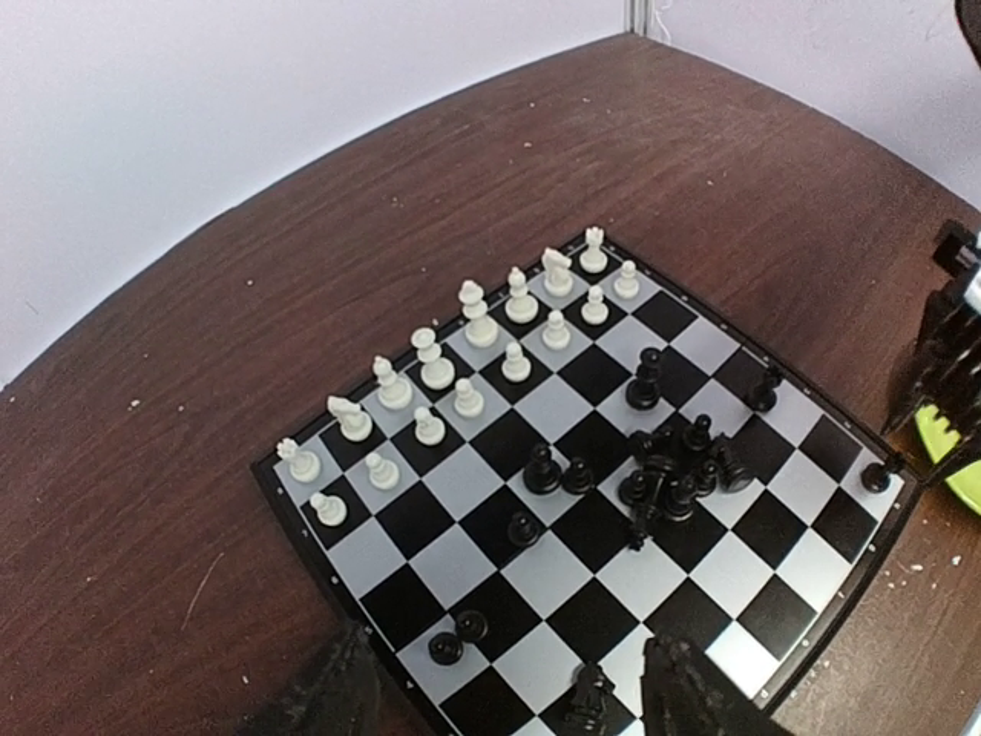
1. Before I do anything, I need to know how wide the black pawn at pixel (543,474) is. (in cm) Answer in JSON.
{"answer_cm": 1.9}
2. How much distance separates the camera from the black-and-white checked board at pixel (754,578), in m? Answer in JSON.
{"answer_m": 0.215}
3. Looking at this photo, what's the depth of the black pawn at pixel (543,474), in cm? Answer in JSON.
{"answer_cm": 24.8}
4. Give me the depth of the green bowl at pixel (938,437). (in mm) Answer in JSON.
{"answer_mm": 244}
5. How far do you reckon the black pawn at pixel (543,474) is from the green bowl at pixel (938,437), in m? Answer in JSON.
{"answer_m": 0.254}
